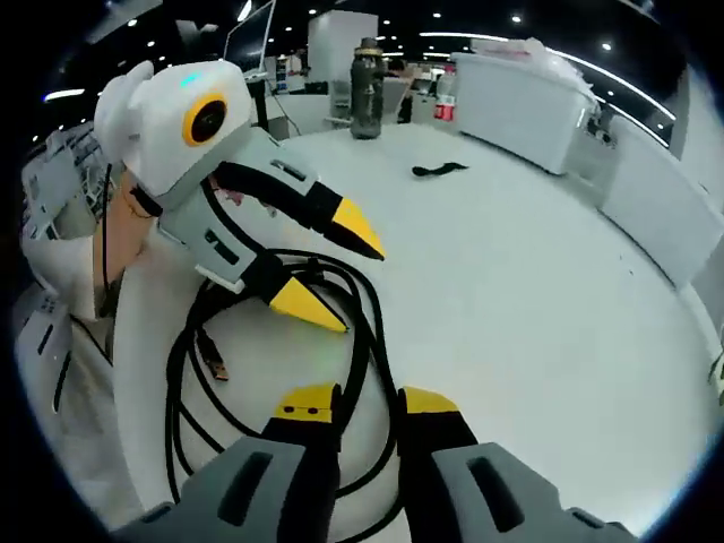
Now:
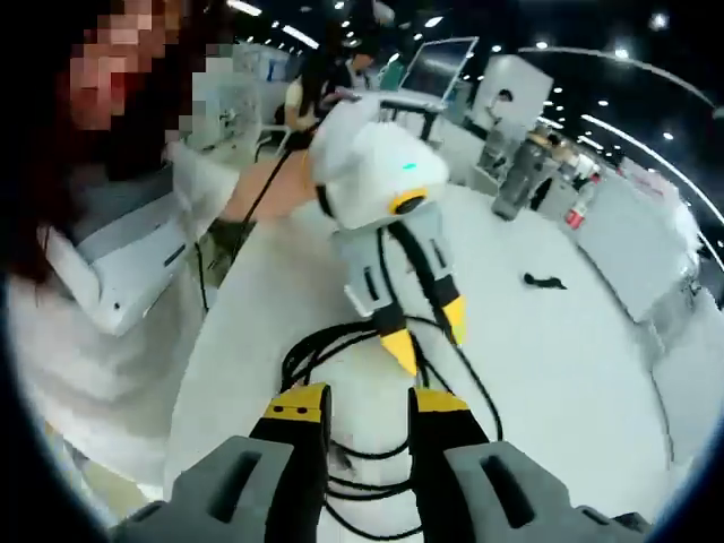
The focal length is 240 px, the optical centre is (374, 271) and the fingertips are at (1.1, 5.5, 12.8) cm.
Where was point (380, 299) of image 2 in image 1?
[241, 258]
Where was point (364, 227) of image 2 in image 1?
[179, 185]
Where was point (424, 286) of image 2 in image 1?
[297, 216]
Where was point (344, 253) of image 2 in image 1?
[179, 232]
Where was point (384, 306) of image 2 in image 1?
[249, 264]
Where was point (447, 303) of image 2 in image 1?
[334, 213]
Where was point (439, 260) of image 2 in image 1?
[294, 176]
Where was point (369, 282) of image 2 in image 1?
[219, 247]
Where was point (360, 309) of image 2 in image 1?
[224, 283]
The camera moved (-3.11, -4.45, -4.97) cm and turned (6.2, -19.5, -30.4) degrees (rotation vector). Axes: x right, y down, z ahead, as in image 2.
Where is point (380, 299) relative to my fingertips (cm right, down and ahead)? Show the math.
Match in image 1: (241, 258)
Lens distortion: too large to triangulate
Depth by eye ≈ 18.6 cm
Right of the camera = (x - centre x) * depth / focal length = (380 - 374) * 18.6 / 240 = 0.5 cm
Down from the camera = (y - centre y) * depth / focal length = (299 - 271) * 18.6 / 240 = 2.2 cm
From the fingertips = (right, down, depth) - fingertips = (0.5, 2.2, 18.6) - (1.1, 5.5, 12.8) = (-0.6, -3.3, 5.8) cm
Between the fingers? no
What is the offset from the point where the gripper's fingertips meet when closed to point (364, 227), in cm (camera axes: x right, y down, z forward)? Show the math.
Match in image 1: (179, 185)
Lens distortion: too large to triangulate
Depth by eye ≈ 18.0 cm
Right of the camera = (x - centre x) * depth / focal length = (364 - 374) * 18.0 / 240 = -0.8 cm
Down from the camera = (y - centre y) * depth / focal length = (227 - 271) * 18.0 / 240 = -3.3 cm
From the fingertips = (right, down, depth) - fingertips = (-0.8, -3.3, 18.0) - (1.1, 5.5, 12.8) = (-1.9, -8.8, 5.2) cm
Between the fingers? no
